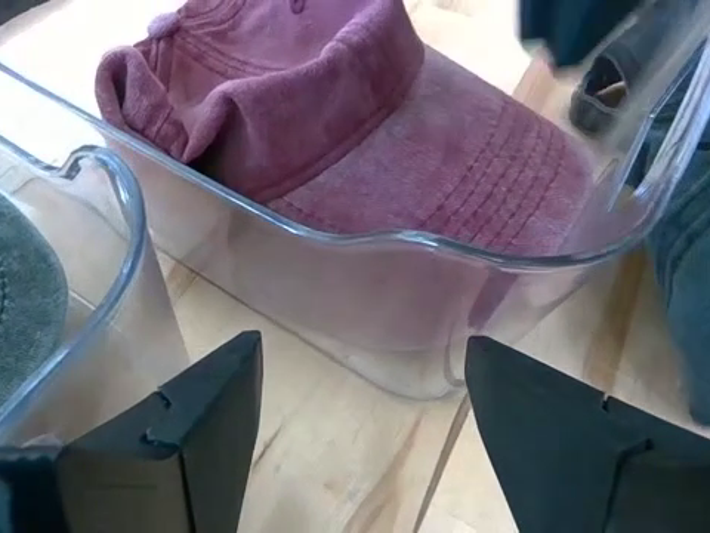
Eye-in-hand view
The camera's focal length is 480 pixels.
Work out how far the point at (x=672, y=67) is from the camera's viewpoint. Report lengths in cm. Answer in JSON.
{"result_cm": 21.7}

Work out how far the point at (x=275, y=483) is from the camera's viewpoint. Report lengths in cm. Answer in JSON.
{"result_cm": 16.0}

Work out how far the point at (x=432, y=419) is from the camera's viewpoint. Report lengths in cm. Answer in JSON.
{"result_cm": 17.4}

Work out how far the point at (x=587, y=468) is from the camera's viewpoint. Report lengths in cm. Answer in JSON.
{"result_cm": 6.8}

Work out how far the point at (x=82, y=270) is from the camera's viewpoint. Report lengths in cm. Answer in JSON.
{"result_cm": 20.1}

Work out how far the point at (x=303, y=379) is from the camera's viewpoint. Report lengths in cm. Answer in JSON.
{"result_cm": 18.0}

